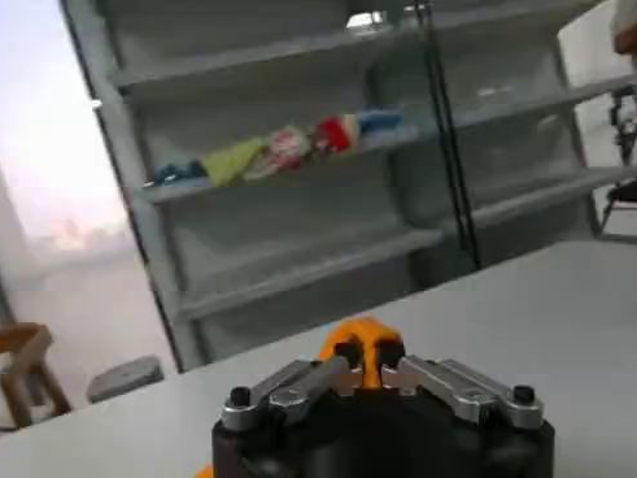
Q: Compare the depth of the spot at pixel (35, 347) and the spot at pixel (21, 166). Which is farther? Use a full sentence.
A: Comparing how far the spot at pixel (35, 347) and the spot at pixel (21, 166) are from the camera, the farther is the spot at pixel (21, 166).
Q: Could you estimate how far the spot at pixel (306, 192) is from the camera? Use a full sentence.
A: The estimated depth of the spot at pixel (306, 192) from the camera is 171 centimeters.
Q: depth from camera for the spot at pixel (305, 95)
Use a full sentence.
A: From the viewpoint of this photo, the spot at pixel (305, 95) is 170 centimeters away.
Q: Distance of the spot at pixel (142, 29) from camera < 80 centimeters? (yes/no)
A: no
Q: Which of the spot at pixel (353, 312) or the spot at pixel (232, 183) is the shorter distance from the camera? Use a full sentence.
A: Of the two, the spot at pixel (353, 312) and the spot at pixel (232, 183), the one nearest the camera is the spot at pixel (232, 183).
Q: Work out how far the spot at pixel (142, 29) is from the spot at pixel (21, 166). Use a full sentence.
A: The distance from the spot at pixel (142, 29) to the spot at pixel (21, 166) is 72 centimeters.
